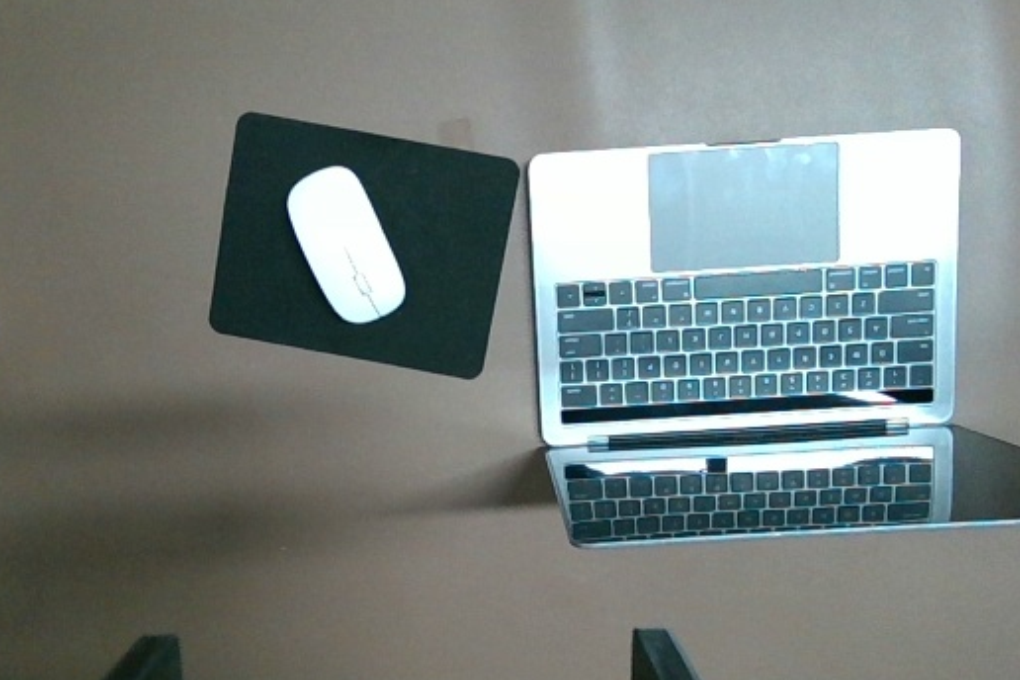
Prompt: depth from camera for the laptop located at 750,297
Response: Maybe 54.8 centimetres.

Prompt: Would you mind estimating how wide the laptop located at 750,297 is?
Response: Approximately 30.1 centimetres.

